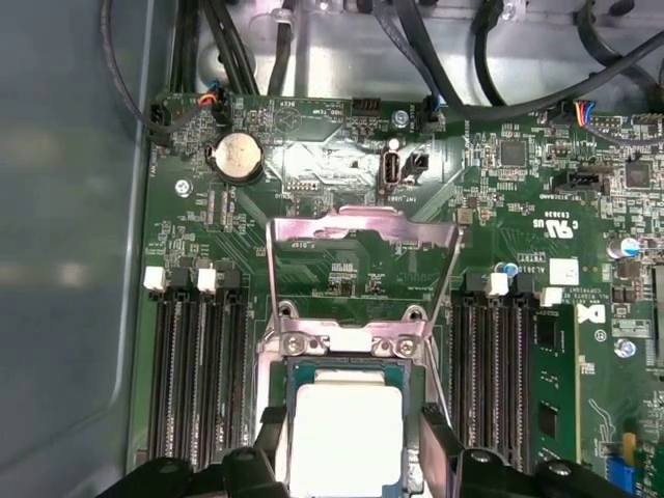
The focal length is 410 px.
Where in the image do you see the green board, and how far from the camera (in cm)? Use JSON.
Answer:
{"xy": [498, 206], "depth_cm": 18.3}

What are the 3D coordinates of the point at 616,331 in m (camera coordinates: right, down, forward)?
(0.126, 0.034, 0.179)

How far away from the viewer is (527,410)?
0.17 m

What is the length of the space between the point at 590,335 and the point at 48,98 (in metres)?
0.22

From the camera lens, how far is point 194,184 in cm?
18.0

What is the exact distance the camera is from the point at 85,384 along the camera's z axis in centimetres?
14.1

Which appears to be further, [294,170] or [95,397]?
[294,170]

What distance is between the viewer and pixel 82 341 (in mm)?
139

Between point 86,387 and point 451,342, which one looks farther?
point 451,342

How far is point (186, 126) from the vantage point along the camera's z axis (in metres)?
0.18

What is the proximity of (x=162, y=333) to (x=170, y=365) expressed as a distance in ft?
0.04

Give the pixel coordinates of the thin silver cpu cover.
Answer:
[363,217]

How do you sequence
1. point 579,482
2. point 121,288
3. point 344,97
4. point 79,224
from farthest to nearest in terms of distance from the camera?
point 344,97 → point 121,288 → point 79,224 → point 579,482

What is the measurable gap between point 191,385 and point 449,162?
0.482 feet

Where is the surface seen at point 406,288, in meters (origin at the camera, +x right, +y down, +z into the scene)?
(0.033, 0.015, 0.178)

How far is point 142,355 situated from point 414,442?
4.60 inches

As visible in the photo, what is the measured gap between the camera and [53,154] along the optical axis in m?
0.12

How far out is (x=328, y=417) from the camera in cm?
16.4

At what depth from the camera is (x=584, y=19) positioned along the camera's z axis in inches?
7.10
